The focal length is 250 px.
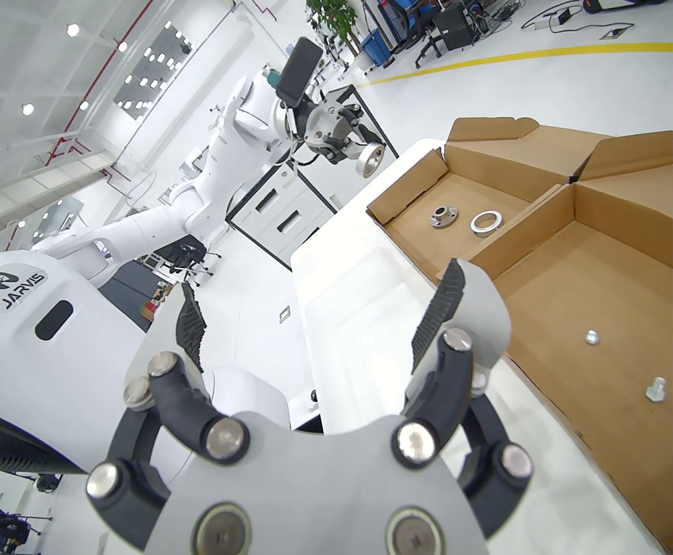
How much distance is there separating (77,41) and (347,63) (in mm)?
4331

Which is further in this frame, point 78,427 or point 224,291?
point 224,291

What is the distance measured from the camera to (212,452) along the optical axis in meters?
0.05

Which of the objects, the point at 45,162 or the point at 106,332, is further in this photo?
the point at 45,162

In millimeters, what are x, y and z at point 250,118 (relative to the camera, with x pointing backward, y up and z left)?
(-419, 253, 120)

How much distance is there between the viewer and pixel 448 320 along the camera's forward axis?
8.4cm

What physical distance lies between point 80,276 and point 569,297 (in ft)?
2.30

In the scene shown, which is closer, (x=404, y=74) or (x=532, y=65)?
(x=532, y=65)

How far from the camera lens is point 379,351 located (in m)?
0.44

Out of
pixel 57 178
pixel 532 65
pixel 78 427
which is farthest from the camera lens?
pixel 57 178

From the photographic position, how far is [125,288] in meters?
3.66

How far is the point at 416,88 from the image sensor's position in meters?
2.92

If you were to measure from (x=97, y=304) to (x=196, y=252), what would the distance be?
413.6 cm

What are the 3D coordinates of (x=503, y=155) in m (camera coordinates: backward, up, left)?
(-0.422, 0.201, -0.319)

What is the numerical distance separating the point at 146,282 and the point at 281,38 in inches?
200.65

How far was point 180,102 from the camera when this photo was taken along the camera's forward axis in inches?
194.33

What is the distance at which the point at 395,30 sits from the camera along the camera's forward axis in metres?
3.86

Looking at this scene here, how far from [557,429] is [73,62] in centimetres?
637.5

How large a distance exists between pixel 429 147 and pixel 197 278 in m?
4.58

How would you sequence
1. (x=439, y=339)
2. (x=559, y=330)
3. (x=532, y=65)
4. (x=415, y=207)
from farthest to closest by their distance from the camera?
(x=532, y=65)
(x=415, y=207)
(x=559, y=330)
(x=439, y=339)

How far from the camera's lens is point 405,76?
11.207 ft

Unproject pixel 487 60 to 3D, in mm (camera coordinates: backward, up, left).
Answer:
(-2165, 1945, -1543)

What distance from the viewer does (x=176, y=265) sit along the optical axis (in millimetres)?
4111
